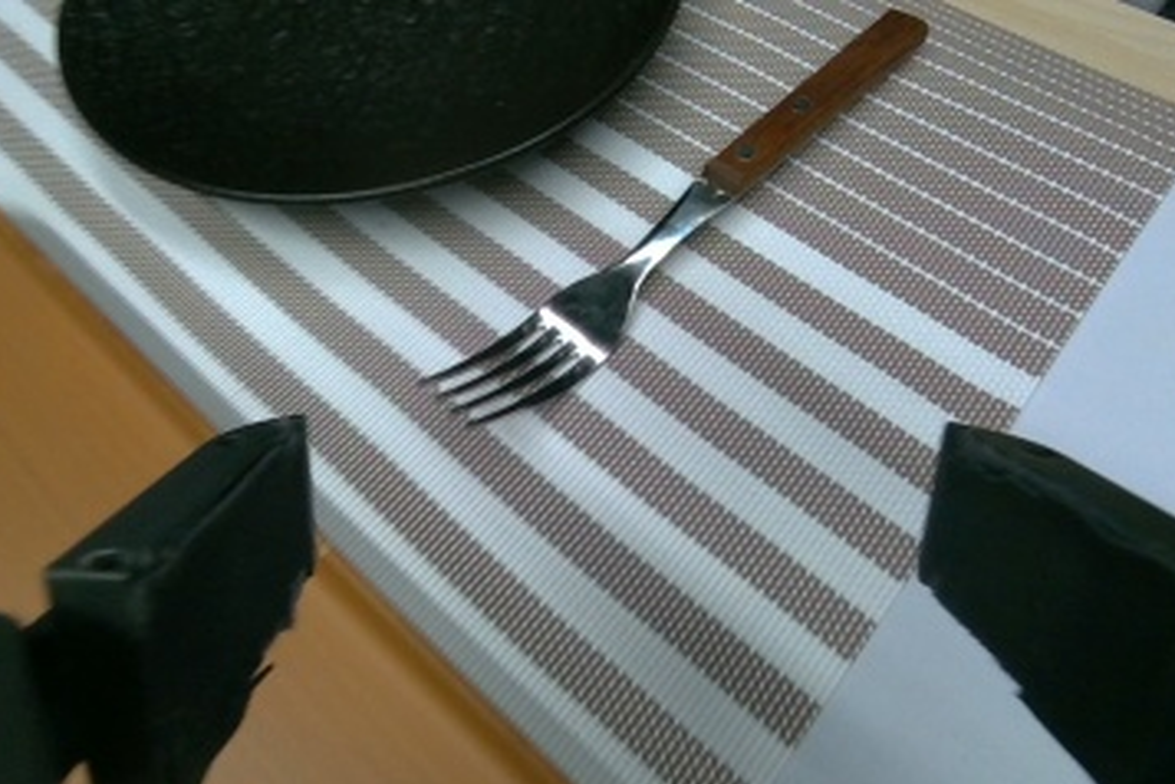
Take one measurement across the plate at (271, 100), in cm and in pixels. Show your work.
Actual span: about 16.3 cm
Edges: (74, 100), (607, 100)
Apparent span = 607 - 74 = 533 px
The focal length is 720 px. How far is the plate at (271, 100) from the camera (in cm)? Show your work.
Depth = focal length * actual span / apparent span = 720 * 16.3 / 533 = 22.0 cm
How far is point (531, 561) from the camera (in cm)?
17.1
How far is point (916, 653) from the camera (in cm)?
15.7
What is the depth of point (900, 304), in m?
0.197
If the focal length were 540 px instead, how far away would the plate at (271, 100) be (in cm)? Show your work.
Depth = focal length * actual span / apparent span = 540 * 16.3 / 533 = 16.5 cm
